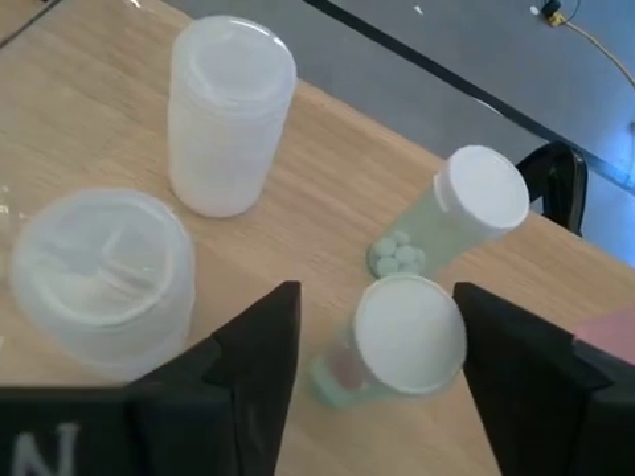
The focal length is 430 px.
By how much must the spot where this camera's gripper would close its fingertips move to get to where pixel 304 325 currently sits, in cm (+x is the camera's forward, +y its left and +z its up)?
(3.7, 1.9, -1.2)

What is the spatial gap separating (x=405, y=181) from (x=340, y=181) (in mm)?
30

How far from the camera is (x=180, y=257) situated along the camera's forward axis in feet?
0.28

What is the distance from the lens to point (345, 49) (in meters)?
1.51

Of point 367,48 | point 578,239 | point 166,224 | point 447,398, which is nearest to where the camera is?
point 166,224

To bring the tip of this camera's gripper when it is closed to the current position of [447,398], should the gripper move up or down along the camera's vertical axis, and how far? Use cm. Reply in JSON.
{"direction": "down", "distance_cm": 3.9}

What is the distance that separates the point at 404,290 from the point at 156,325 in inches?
2.07

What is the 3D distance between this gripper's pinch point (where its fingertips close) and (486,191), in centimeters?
4.3

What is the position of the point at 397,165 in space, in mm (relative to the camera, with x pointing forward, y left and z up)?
(187, -35, 32)

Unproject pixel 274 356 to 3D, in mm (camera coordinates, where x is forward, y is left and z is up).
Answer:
(83, 8, -23)

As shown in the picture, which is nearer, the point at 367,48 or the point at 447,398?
the point at 447,398

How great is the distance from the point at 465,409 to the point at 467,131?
1549 mm

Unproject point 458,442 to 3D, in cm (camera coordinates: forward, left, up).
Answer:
(14.6, -4.9, -7.0)

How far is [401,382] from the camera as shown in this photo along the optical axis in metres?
0.09

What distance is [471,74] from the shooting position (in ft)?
5.51

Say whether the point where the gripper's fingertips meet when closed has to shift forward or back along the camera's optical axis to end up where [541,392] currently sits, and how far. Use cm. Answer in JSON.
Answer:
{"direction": "back", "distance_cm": 3.9}

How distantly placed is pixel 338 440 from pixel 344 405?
0.01m

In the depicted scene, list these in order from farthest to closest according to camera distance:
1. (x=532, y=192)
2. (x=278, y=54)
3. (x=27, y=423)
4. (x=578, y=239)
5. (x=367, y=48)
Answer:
(x=367, y=48), (x=532, y=192), (x=578, y=239), (x=278, y=54), (x=27, y=423)

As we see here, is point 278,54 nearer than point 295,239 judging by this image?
Yes

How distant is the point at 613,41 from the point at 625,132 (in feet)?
2.05

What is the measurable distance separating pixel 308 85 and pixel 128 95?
0.07 metres

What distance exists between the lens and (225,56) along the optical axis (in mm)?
107

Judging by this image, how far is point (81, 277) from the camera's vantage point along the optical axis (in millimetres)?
79

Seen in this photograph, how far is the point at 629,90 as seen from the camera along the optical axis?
2009 millimetres

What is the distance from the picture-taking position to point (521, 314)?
0.09 meters

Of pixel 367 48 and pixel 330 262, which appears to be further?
pixel 367 48

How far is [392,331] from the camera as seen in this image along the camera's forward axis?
93 mm
